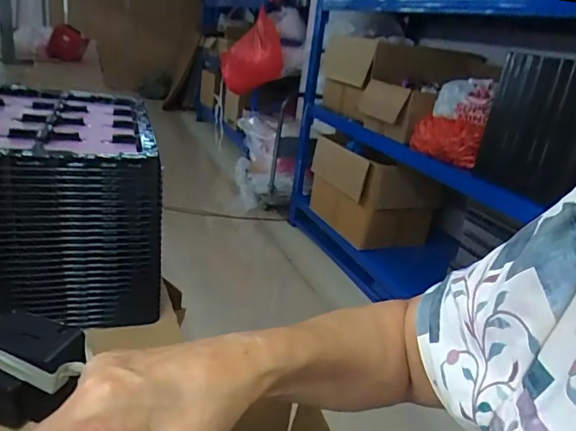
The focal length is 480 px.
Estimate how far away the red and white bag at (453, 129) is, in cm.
154.6
